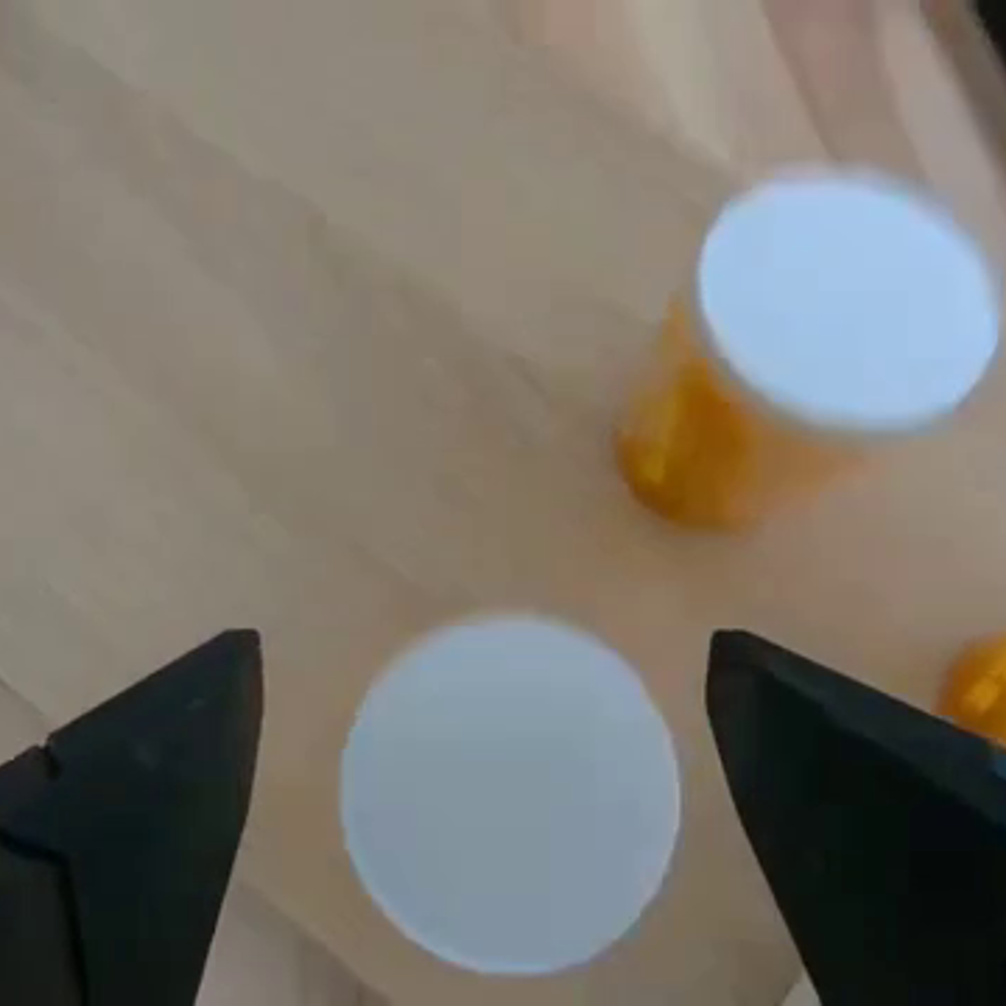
- required jaw opening for the orange bottle at <828, 339> (cm): 4.2
- the orange bottle at <828, 339> estimated length (cm): 7.2
